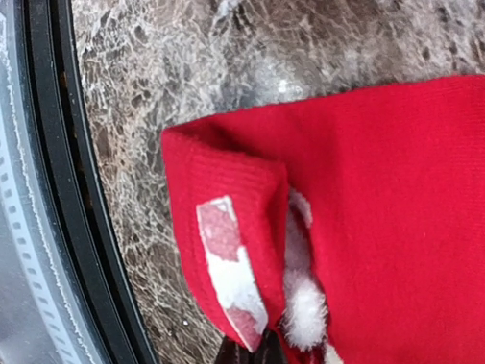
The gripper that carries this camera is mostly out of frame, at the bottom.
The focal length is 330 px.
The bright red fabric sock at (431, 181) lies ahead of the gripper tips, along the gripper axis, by 0.7 centimetres.
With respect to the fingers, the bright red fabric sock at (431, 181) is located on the right.
